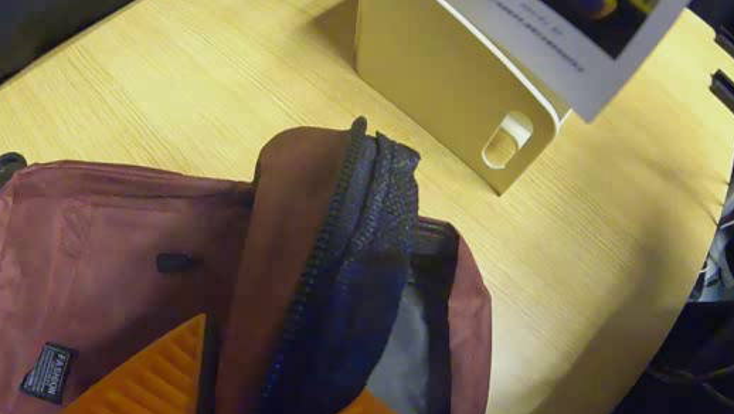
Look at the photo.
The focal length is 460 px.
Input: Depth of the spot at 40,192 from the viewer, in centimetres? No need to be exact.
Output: 27 centimetres.
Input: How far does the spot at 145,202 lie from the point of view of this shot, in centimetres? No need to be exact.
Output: 30 centimetres.
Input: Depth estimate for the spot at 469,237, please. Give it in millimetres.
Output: 434 millimetres.
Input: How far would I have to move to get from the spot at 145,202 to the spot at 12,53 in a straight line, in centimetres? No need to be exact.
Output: 32 centimetres.
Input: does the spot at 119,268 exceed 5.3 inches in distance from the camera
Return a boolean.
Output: True
